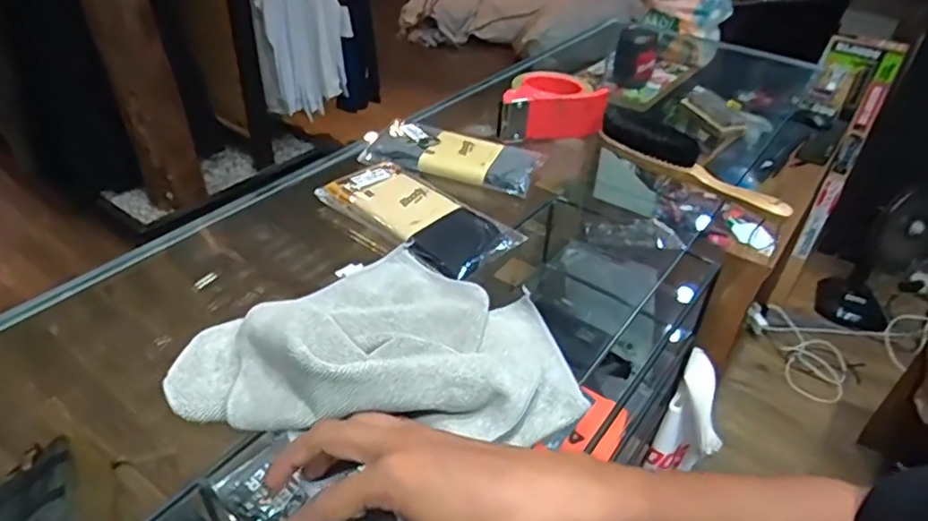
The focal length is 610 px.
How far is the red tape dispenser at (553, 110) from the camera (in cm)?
78.5
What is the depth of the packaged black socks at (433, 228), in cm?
61.3
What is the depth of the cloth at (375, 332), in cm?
45.6
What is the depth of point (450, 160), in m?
0.697
